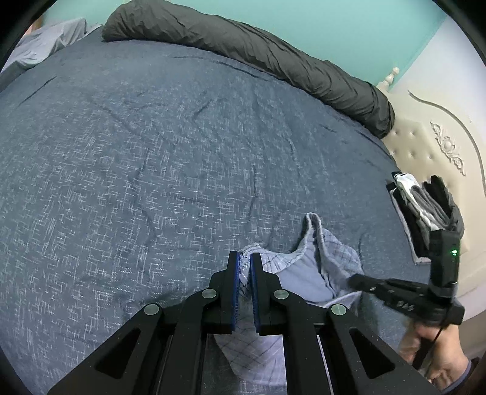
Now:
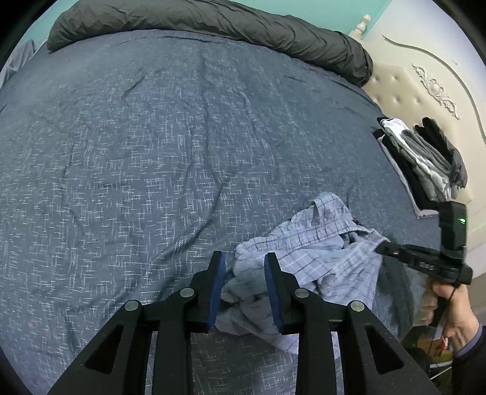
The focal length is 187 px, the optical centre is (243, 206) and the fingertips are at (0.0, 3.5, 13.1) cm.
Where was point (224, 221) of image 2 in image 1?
[275, 246]
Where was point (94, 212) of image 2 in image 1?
[169, 219]
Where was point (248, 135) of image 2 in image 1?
[294, 180]
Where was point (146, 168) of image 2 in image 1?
[219, 192]
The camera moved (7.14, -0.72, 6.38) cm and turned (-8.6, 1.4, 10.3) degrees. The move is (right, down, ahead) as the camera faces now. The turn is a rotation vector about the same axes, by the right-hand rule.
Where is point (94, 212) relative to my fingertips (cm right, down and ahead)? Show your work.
In image 1: (169, 219)
Lens distortion: too large to triangulate
Depth by eye: about 16.1 cm
Right of the camera: about -16.9 cm
Down from the camera: about 0.8 cm
From the fingertips = (right, down, depth) - fingertips = (-16.9, 0.8, 16.1) - (0.0, 3.5, 13.1) = (-16.9, -2.7, 3.0) cm
Would the fingertips close on that exact spot? no
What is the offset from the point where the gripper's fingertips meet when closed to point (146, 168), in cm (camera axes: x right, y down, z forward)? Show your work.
In image 1: (219, 192)
Lens distortion: too large to triangulate
Depth by eye: about 20.6 cm
Right of the camera: about -12.0 cm
Down from the camera: about -4.7 cm
From the fingertips = (right, down, depth) - fingertips = (-12.0, -4.7, 20.6) - (0.0, 3.5, 13.1) = (-12.0, -8.2, 7.5) cm
Would the fingertips close on that exact spot? no
